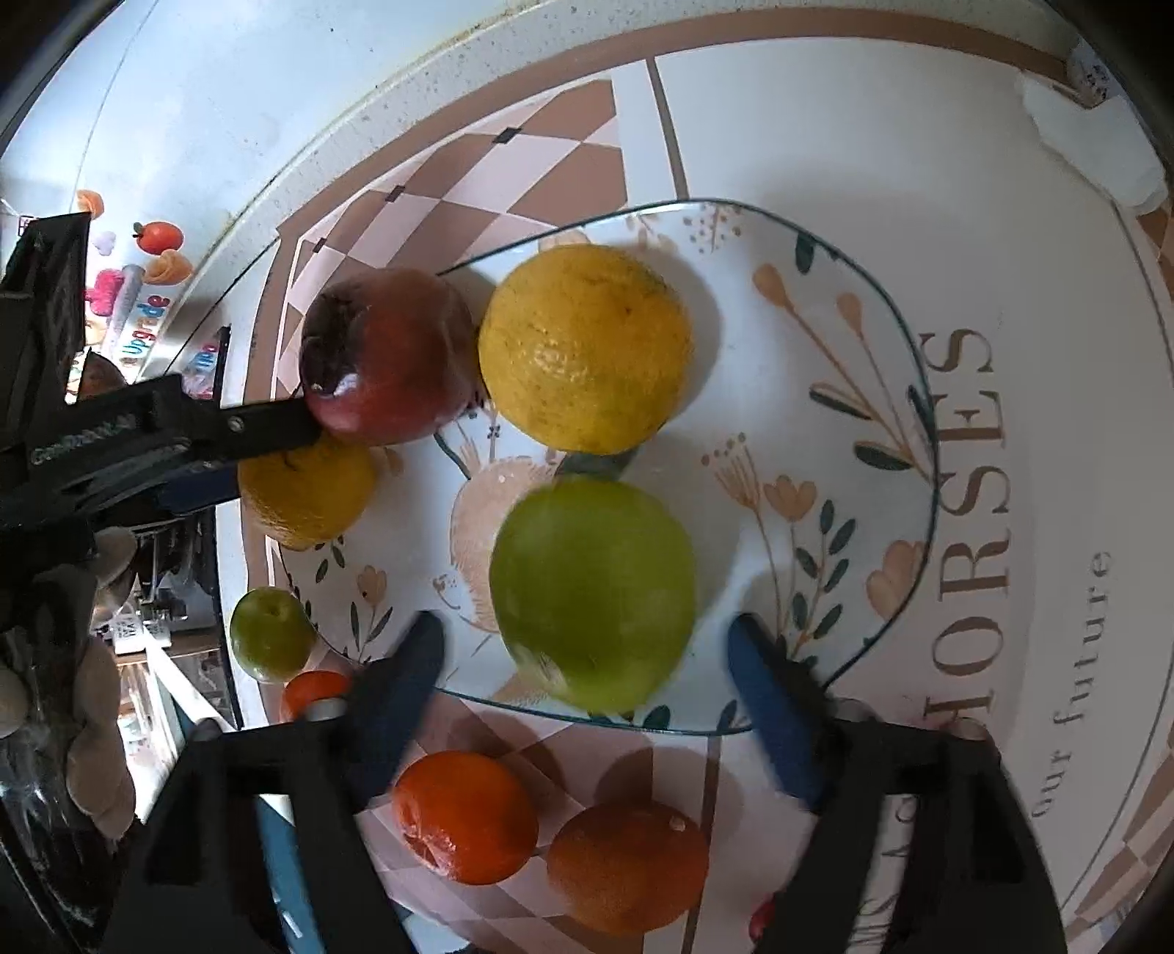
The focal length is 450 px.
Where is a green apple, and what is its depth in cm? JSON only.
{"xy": [593, 589], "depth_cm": 9.8}
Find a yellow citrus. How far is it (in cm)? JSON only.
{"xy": [587, 348], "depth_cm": 9.7}
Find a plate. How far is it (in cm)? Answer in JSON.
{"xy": [866, 307], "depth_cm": 9.5}
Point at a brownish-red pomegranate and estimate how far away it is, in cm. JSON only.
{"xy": [389, 361], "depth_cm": 12.1}
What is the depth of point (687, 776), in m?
0.14
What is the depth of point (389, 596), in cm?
18.9
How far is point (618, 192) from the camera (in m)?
0.15
